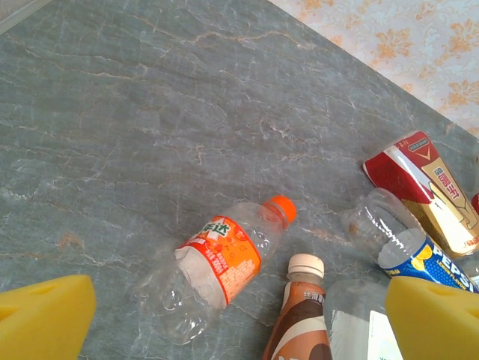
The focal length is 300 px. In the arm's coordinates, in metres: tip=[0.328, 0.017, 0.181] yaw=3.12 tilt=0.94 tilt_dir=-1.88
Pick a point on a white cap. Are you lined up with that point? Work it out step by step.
White cap: pixel (306, 265)
Spot straight below the gripper: (177, 304)
Error right in the image ≈ 0.117 m
Error up in the image ≈ 0.035 m
Image right, in the arm's axes = (cos(yaw), sin(yaw)) = (cos(3.12), sin(3.12)) = (-1.000, 0.022)
Image up, in the arm's axes = (-sin(yaw), cos(yaw)) = (-0.022, -1.000)
Move = error right * image right + error up * image up = 0.117 * (-1.000, 0.022) + 0.035 * (-0.022, -1.000) = (-0.118, -0.032) m
Goal = tip + move = (0.328, 0.017) + (-0.118, -0.032) = (0.210, -0.015) m
Distance to move = sqrt((-0.118)^2 + (-0.032)^2) = 0.122 m
Lined up (within 0.02 m)? 0.122 >= 0.02, so no
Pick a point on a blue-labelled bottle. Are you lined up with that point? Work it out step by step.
Blue-labelled bottle: pixel (404, 247)
Spot straight below the gripper: (177, 304)
Error right in the image ≈ 0.213 m
Error up in the image ≈ 0.052 m
Image right, in the arm's axes = (cos(yaw), sin(yaw)) = (cos(3.12), sin(3.12)) = (-1.000, 0.022)
Image up, in the arm's axes = (-sin(yaw), cos(yaw)) = (-0.022, -1.000)
Move = error right * image right + error up * image up = 0.213 * (-1.000, 0.022) + 0.052 * (-0.022, -1.000) = (-0.214, -0.047) m
Goal = tip + move = (0.328, 0.017) + (-0.214, -0.047) = (0.114, -0.030) m
Distance to move = sqrt((-0.214)^2 + (-0.047)^2) = 0.219 m
Lined up (within 0.02 m)? 0.219 >= 0.02, so no
